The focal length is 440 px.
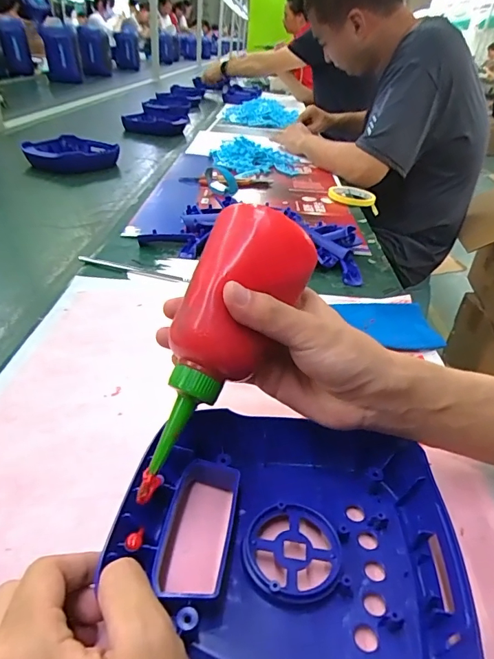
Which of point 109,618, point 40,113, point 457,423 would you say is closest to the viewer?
point 109,618

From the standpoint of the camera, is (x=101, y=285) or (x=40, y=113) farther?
(x=40, y=113)

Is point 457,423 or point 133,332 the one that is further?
point 133,332

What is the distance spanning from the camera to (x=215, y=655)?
0.682 ft

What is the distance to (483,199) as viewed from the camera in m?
1.349

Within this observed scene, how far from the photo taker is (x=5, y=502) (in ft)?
0.886

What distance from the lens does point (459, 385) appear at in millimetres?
273

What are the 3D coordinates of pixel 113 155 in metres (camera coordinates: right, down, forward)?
(-0.307, -0.402, 1.006)

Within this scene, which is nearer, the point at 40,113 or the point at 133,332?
the point at 133,332

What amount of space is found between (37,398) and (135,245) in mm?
331

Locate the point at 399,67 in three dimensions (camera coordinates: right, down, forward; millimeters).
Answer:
(326, -559, 932)

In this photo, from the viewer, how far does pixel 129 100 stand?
2166mm

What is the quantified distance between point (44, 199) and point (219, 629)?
75.1cm

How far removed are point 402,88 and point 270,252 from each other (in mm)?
874

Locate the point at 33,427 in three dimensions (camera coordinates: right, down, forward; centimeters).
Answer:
(-15.8, 7.3, 32.3)

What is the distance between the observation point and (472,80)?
99.1cm

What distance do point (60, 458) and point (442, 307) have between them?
2.307 meters

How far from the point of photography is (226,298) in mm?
227

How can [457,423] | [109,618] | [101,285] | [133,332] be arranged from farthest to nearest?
[101,285]
[133,332]
[457,423]
[109,618]

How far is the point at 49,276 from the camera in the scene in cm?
55.2

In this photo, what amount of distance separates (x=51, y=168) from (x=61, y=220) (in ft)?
1.097

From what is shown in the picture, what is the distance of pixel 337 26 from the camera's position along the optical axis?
1.051 metres

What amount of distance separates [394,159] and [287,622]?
0.990 metres
